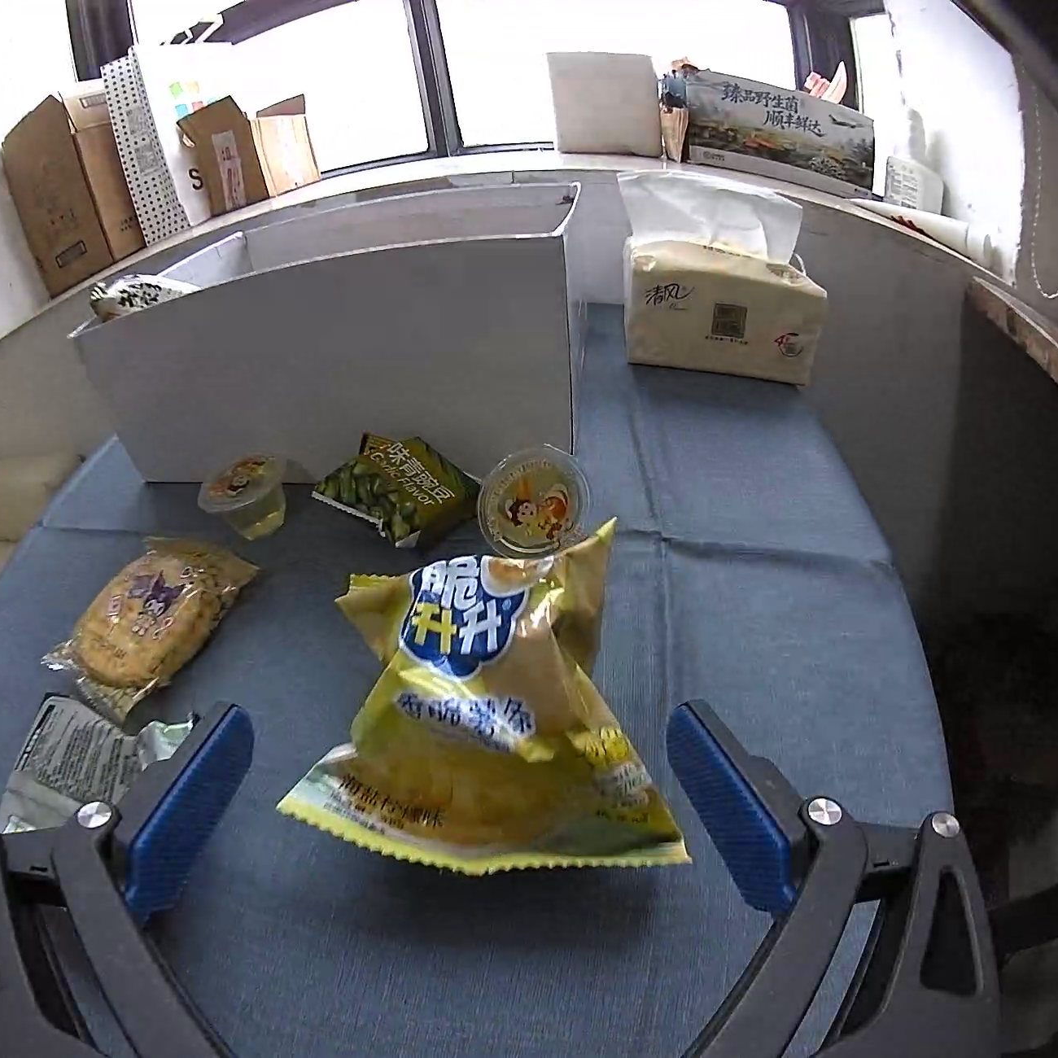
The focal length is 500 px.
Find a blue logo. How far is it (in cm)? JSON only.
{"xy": [456, 626], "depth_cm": 12.3}
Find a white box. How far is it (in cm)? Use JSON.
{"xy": [425, 313], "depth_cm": 17.5}
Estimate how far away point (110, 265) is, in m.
0.59
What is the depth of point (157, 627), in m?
0.19
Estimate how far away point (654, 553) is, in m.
0.20
